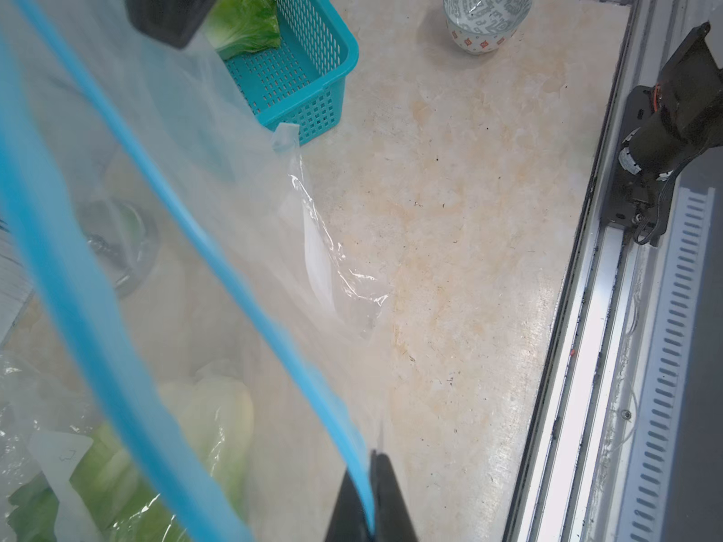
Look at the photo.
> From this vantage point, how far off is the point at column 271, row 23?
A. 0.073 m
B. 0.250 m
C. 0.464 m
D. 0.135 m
C
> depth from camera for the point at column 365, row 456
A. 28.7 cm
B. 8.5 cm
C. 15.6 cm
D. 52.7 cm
B
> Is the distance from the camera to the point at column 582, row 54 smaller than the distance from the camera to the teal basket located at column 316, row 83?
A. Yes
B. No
B
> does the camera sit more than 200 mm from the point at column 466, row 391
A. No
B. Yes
B
